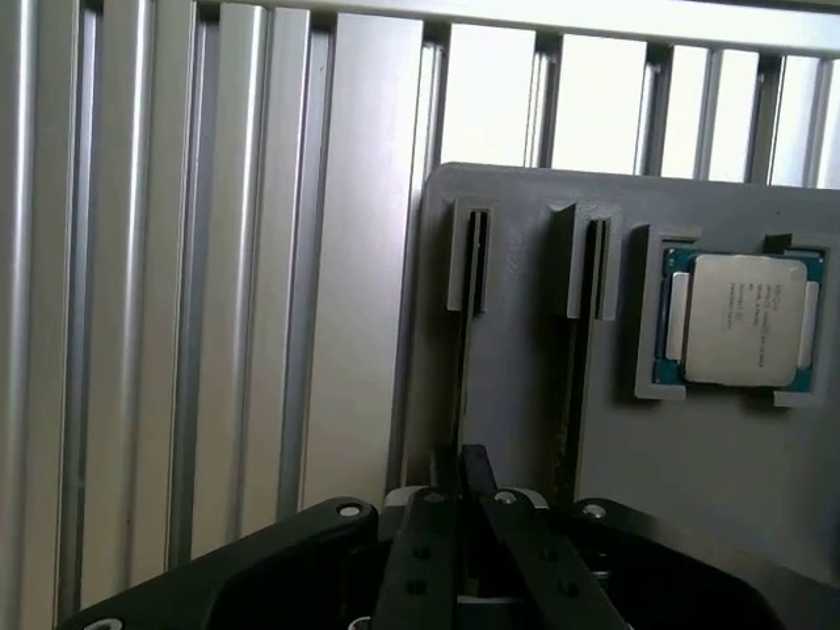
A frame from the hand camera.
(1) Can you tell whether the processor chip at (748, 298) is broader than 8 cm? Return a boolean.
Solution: false
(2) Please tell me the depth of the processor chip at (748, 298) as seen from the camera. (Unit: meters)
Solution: 0.168 m
